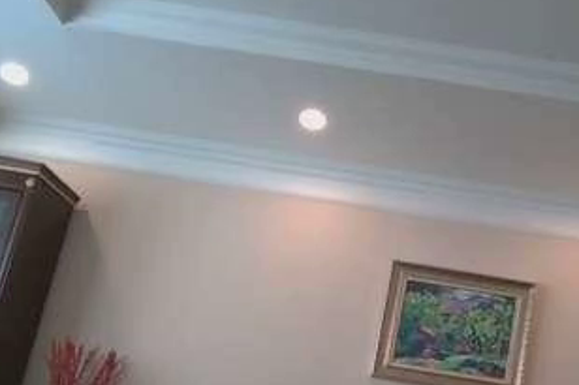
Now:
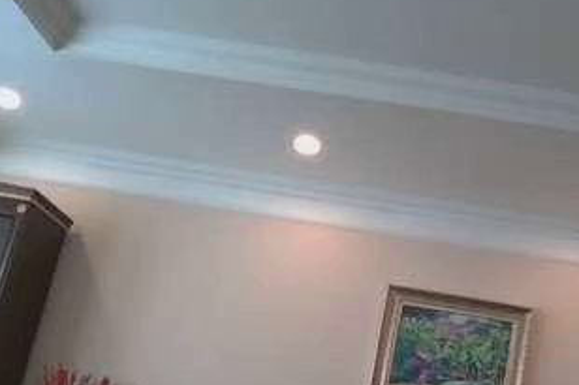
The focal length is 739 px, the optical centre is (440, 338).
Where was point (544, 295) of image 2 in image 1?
[547, 271]
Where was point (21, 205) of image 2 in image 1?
[29, 179]
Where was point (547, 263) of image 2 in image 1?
[551, 239]
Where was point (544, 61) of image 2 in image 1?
[548, 30]
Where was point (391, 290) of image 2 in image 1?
[396, 265]
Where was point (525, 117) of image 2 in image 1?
[529, 88]
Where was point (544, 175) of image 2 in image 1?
[547, 149]
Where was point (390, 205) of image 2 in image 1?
[394, 182]
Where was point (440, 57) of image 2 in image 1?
[446, 27]
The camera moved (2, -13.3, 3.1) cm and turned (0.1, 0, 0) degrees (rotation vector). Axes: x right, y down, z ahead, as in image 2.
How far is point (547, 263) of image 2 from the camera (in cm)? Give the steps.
In image 1: (551, 239)
Lens distortion: small
Corrected for the turn = (551, 239) rotated by (-0.1, 0, 0) degrees = (551, 240)
Shift in y = 240 - 263 = -23 px
Pixels from centre = 240 - 338 = -98 px
Depth = (focal length · move down - pixels from centre · move ahead) / shift = (739 · (-13.3) - (-98) · 3.1) / (-23) = (-9828.7 - (-303.8)) / (-23) = -9524.9 / (-23) = 414.1 cm
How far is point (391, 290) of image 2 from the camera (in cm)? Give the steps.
In image 1: (396, 265)
Lens distortion: small
Corrected for the turn = (396, 265) rotated by (-0.1, 0, 0) degrees = (396, 266)
Shift in y = 266 - 290 = -24 px
Pixels from centre = 266 - 338 = -72 px
Depth = (focal length · move down - pixels from centre · move ahead) / shift = (739 · (-13.3) - (-72) · 3.1) / (-24) = (-9828.7 - (-223.2)) / (-24) = -9605.5 / (-24) = 400.2 cm
